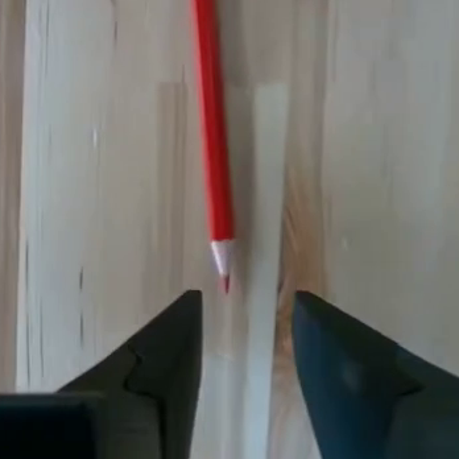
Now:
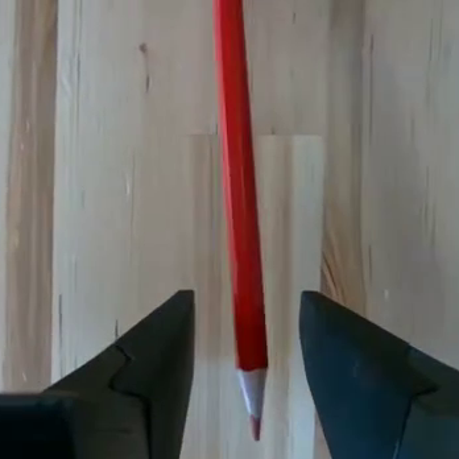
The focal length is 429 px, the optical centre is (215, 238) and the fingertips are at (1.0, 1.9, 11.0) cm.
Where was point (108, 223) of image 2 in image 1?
[75, 171]
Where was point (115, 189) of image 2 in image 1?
[82, 136]
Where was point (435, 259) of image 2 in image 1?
[391, 209]
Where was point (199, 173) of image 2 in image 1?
[165, 121]
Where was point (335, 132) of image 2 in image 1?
[298, 75]
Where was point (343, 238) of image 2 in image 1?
[304, 187]
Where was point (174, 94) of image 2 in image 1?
[142, 40]
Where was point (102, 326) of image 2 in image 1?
[67, 271]
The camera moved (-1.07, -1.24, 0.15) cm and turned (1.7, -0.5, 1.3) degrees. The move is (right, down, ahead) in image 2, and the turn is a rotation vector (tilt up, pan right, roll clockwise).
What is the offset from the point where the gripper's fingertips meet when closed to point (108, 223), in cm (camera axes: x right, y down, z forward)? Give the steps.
In image 1: (75, 171)
Lens distortion: small
Without the rotation = (75, 171) rotated by (-1.7, 0.5, -1.3) degrees = (78, 187)
Shift in y = 187 - 223 = -36 px
Pixels from centre = 187 - 238 = -51 px
Depth = (focal length × move down - pixels from centre × move ahead) / shift = (429 × (-1.24) - (-51) × 0.15) / (-36) = (-531.96 - (-7.65)) / (-36) = -524.31 / (-36) = 14.6 cm
Right of the camera = (x - centre x) × depth / focal length = (108 - 215) × 14.6 / 429 = -3.6 cm
Down from the camera = (y - centre y) × depth / focal length = (223 - 238) × 14.6 / 429 = -0.5 cm
Offset = (right, down, depth) - fingertips = (-3.6, -0.5, 14.6) - (1.0, 1.9, 11.0) = (-4.6, -2.4, 3.6) cm
If I closed now, would that point be between the fingertips? no
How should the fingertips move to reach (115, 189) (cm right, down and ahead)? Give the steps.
In image 1: (82, 136)
Lens distortion: small
Without the rotation = (82, 136) rotated by (-1.7, 0.5, -1.3) degrees = (85, 153)
Shift in y = 153 - 189 = -36 px
Pixels from centre = 153 - 238 = -85 px
Depth = (focal length × move down - pixels from centre × move ahead) / shift = (429 × (-1.24) - (-85) × 0.15) / (-36) = (-531.96 - (-12.75)) / (-36) = -519.21 / (-36) = 14.4 cm
Right of the camera = (x - centre x) × depth / focal length = (115 - 215) × 14.4 / 429 = -3.4 cm
Down from the camera = (y - centre y) × depth / focal length = (189 - 238) × 14.4 / 429 = -1.6 cm
Offset = (right, down, depth) - fingertips = (-3.4, -1.6, 14.4) - (1.0, 1.9, 11.0) = (-4.4, -3.5, 3.4) cm
If I closed now, would that point be between the fingertips? no
